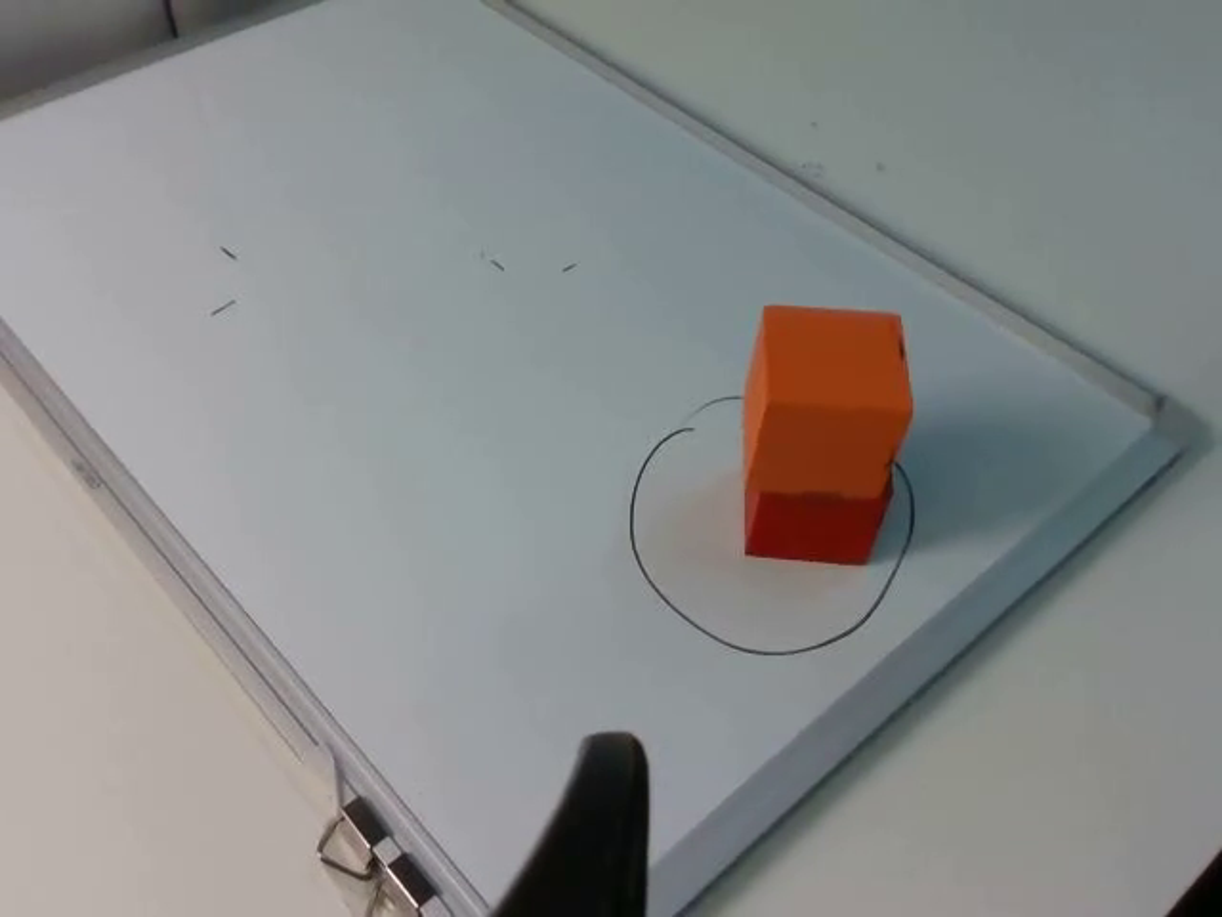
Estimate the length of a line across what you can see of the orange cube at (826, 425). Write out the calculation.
True span ≈ 6.6 cm
Edges: (822, 492), (833, 310)
Span in pixels = √((833 − 822)² + (492 − 310)²) = 182 px
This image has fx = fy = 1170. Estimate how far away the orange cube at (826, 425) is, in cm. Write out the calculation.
Distance from the camera = focal length × true span / span in pixels = 1170 × 6.6 / 182 = 42.4 cm
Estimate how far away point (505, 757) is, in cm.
41.9
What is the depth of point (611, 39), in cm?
75.7
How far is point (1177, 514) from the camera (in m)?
0.509
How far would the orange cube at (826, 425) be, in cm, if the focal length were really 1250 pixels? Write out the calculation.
Distance from the camera = focal length × true span / span in pixels = 1250 × 6.6 / 182 = 45.3 cm
